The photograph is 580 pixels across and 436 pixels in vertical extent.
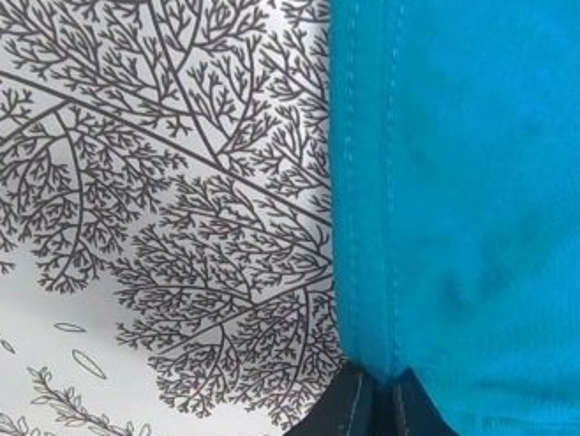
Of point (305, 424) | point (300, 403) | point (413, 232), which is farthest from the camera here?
point (300, 403)

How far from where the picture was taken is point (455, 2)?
0.111 meters

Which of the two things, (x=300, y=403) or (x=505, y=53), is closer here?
(x=505, y=53)

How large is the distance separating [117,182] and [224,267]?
2.5 centimetres

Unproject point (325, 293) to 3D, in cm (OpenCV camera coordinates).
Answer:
(0.7, 1.5, 13.8)

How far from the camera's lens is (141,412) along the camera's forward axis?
0.155m

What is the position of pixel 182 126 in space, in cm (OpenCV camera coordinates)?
(-1.8, -1.5, 12.5)

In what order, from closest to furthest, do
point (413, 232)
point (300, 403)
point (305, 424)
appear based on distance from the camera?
point (305, 424) < point (413, 232) < point (300, 403)

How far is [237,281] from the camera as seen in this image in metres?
0.138

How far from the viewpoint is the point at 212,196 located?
13.0cm

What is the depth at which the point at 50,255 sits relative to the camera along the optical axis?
0.138 metres

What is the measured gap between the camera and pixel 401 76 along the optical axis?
0.117m

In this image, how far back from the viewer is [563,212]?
0.126 m

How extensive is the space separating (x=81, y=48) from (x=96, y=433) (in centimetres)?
8.6

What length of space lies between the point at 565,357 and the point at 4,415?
0.404ft

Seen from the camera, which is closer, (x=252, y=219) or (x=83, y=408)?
(x=252, y=219)

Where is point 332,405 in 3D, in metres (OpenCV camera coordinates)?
(0.007, 0.031, 0.113)

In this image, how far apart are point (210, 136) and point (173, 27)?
1.9cm

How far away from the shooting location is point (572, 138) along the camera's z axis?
120 millimetres

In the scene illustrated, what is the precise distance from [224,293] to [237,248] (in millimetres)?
11

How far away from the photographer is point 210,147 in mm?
126

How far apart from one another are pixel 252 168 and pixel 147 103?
21mm
